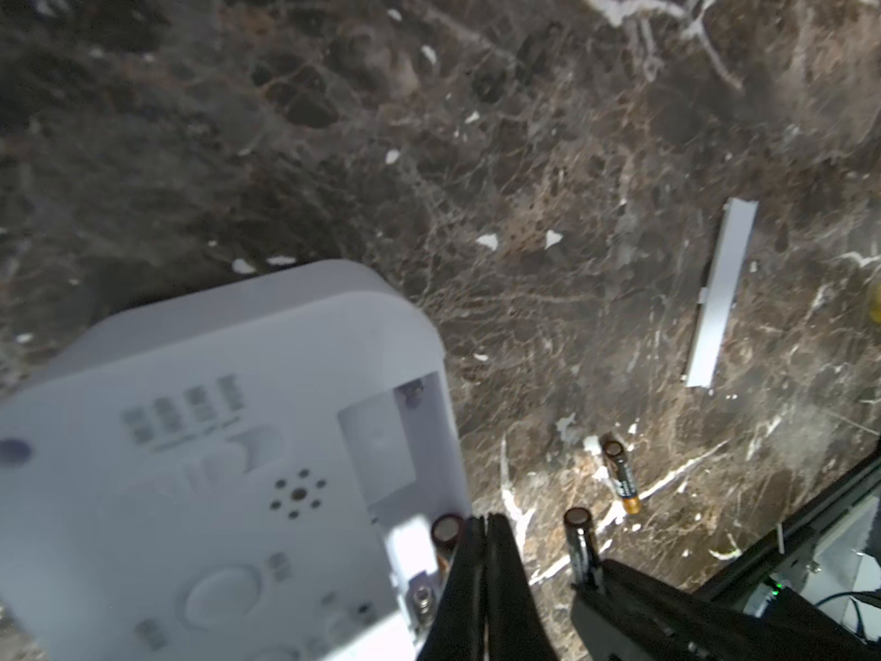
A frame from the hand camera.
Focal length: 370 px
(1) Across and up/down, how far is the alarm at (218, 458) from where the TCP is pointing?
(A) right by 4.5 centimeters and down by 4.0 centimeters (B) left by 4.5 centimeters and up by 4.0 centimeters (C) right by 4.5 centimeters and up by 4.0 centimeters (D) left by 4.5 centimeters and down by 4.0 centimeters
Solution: B
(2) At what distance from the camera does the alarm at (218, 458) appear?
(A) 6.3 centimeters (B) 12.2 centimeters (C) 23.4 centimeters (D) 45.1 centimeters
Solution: A
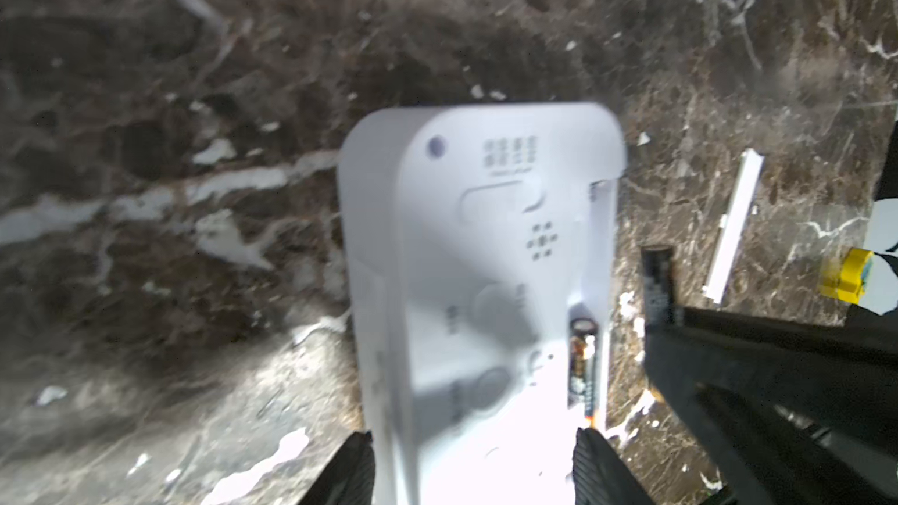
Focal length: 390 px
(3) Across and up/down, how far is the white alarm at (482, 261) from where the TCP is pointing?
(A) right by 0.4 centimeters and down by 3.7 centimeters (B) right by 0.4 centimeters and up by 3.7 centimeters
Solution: B
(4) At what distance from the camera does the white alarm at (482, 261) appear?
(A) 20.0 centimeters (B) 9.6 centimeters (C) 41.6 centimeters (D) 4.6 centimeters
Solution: B
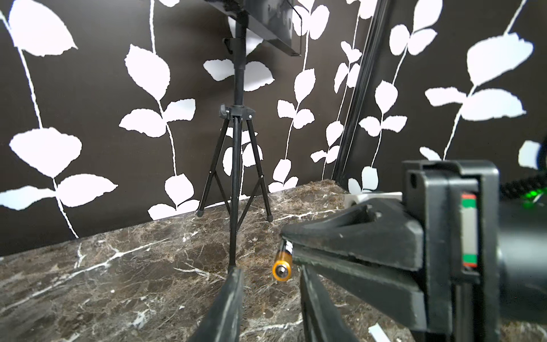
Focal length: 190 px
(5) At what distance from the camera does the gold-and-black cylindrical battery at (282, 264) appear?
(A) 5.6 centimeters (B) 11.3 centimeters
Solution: B
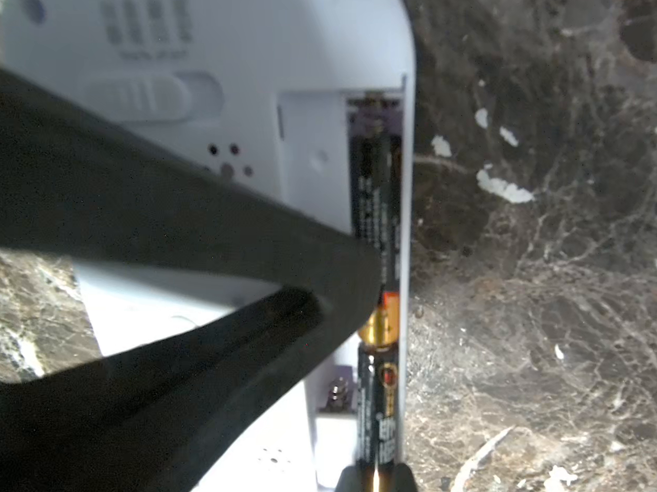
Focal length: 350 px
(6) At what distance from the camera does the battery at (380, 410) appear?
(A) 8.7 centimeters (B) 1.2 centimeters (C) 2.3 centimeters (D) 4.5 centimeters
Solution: A
